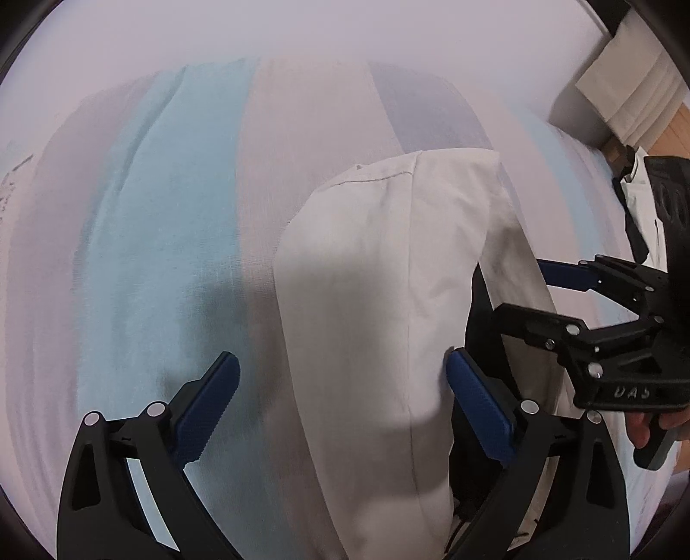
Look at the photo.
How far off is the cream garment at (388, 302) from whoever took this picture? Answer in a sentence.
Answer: In camera coordinates, the cream garment at (388, 302) has a depth of 100 mm.
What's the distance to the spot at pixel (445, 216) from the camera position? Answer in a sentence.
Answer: From the viewpoint of this photo, the spot at pixel (445, 216) is 112 mm away.
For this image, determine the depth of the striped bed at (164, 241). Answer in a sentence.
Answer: In this image, the depth of the striped bed at (164, 241) is roughly 144 mm.
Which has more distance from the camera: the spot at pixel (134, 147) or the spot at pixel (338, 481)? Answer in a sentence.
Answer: As for the spot at pixel (338, 481) and the spot at pixel (134, 147), the farther away is the spot at pixel (134, 147).
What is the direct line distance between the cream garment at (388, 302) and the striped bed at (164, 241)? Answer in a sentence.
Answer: Taking depth into account, the cream garment at (388, 302) and the striped bed at (164, 241) are 144 mm apart.
